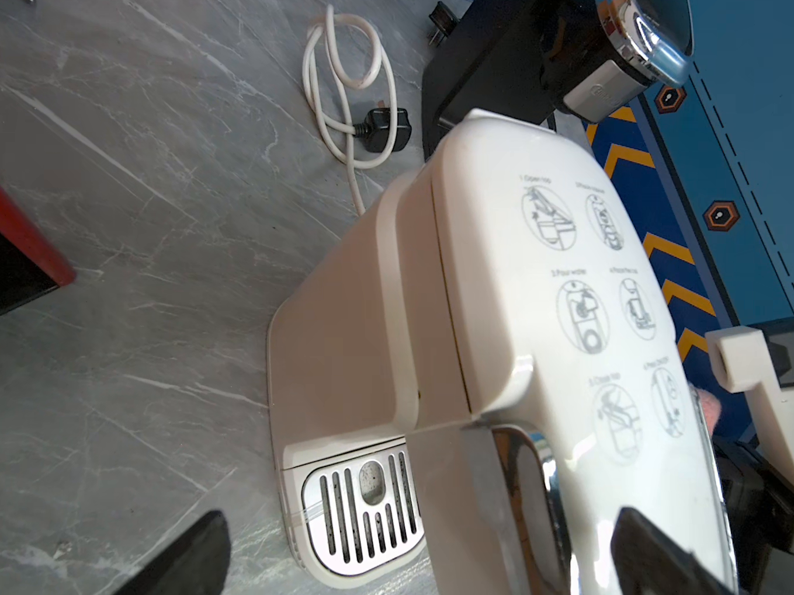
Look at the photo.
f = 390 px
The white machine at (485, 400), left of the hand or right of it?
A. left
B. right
B.
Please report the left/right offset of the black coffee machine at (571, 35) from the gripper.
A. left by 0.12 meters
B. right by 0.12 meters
B.
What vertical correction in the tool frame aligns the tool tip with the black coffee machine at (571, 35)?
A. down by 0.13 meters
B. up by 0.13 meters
B.
